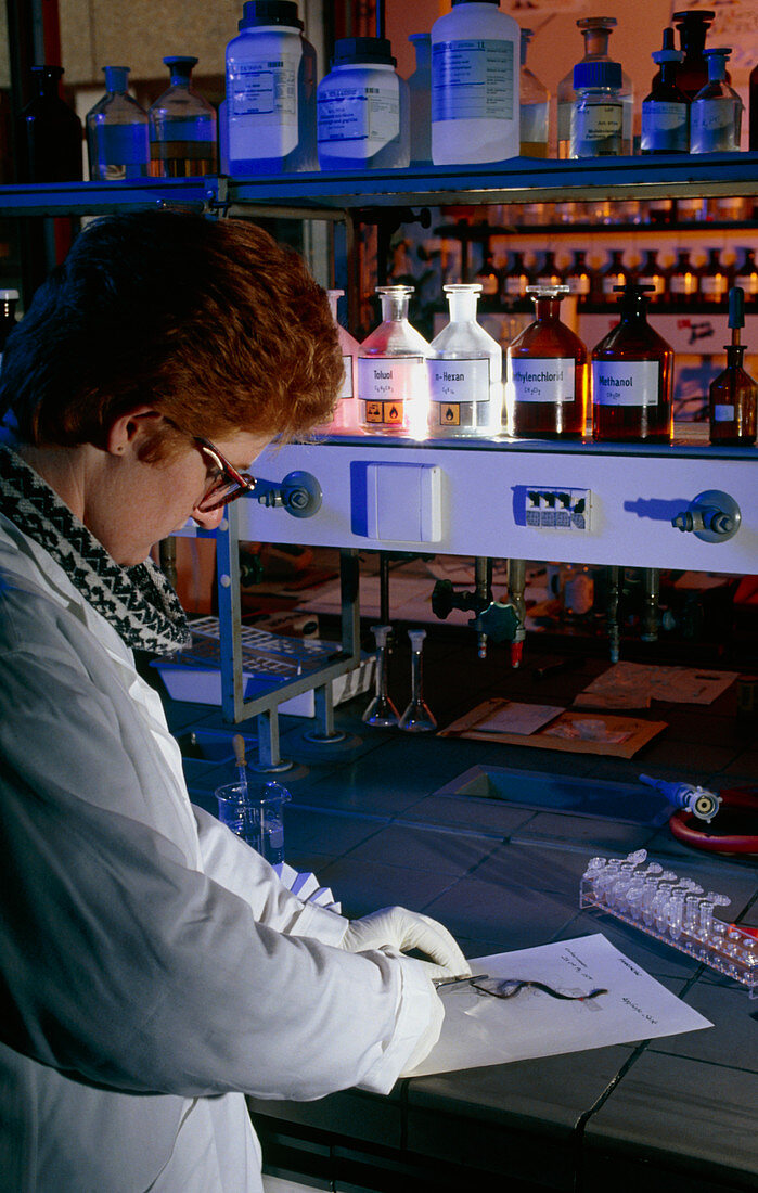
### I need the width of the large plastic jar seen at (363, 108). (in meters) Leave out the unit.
0.10

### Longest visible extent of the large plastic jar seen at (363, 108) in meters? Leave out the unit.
0.14

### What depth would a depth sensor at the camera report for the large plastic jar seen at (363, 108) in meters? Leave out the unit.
2.00

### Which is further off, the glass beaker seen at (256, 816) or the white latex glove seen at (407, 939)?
glass beaker

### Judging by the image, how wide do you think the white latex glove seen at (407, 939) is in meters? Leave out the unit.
0.11

